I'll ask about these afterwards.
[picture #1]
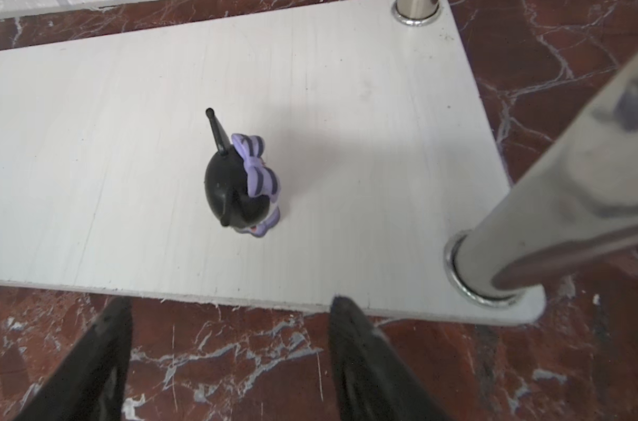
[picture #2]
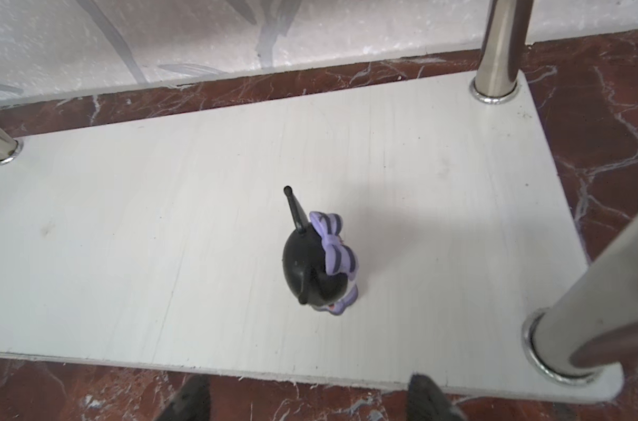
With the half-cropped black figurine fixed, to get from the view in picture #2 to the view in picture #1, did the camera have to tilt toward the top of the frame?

no

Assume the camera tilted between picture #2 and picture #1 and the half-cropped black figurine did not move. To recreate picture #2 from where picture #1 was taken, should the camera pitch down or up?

up

